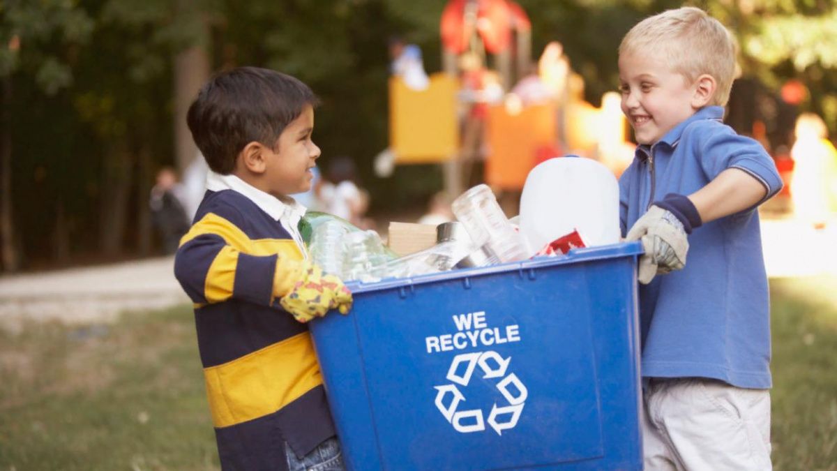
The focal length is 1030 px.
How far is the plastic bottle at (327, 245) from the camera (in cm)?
245.7
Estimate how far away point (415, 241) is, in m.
2.602
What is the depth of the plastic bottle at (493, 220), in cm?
231.2
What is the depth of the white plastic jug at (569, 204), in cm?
235.5
